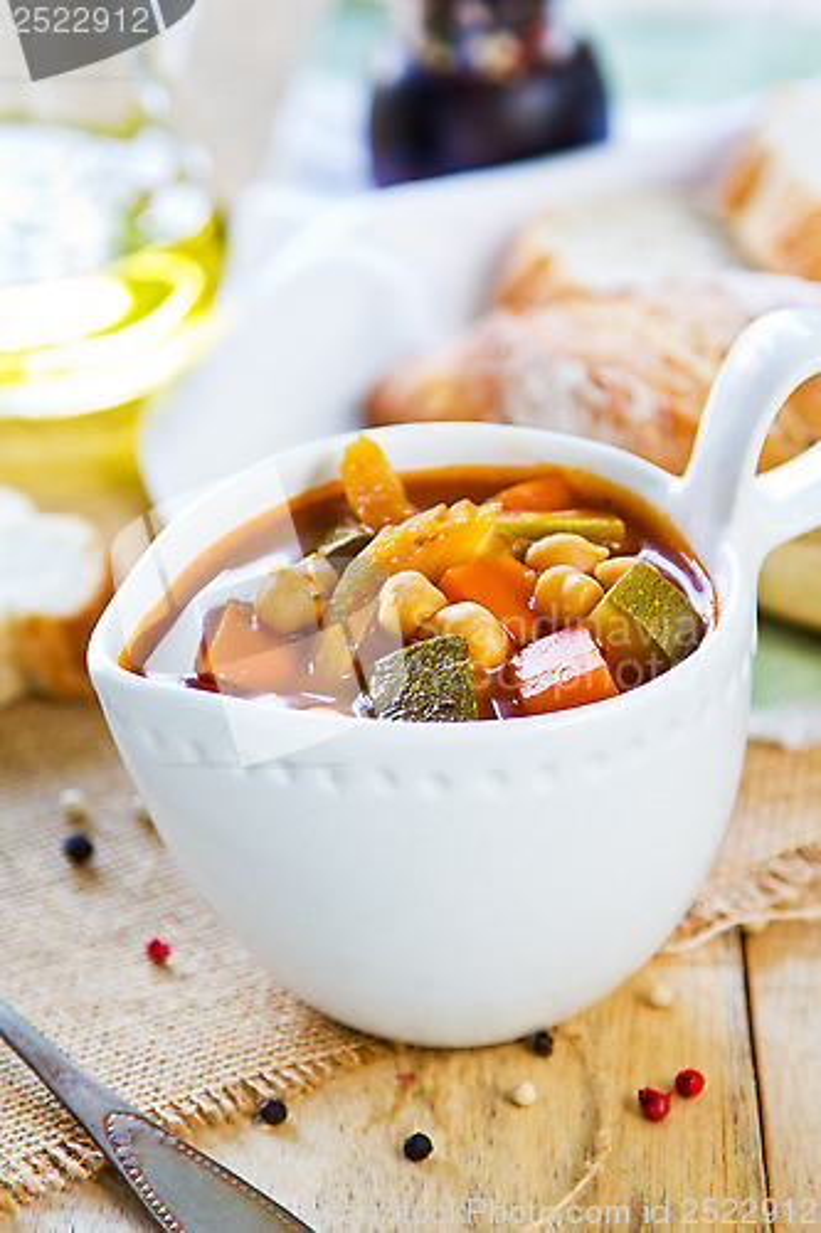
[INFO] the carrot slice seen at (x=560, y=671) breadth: 15 millimeters.
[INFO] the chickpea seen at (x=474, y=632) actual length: 13 millimeters.
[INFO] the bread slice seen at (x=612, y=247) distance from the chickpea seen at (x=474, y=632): 261 millimeters.
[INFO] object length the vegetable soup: 94 millimeters.
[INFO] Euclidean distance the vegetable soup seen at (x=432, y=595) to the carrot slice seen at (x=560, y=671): 27 millimeters.
